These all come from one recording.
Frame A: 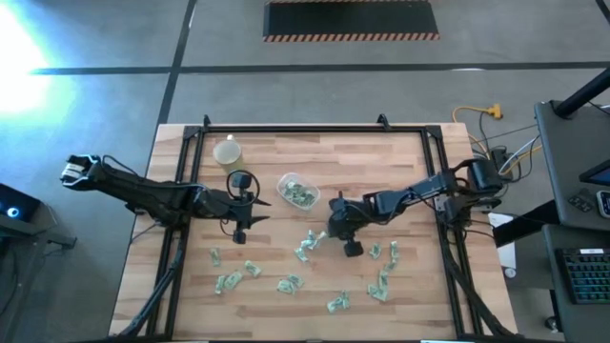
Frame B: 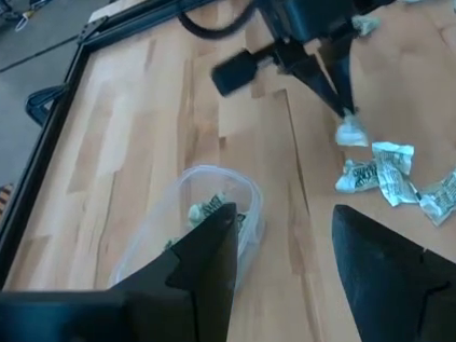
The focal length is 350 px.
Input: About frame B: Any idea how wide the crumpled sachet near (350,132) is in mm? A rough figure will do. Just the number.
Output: 26
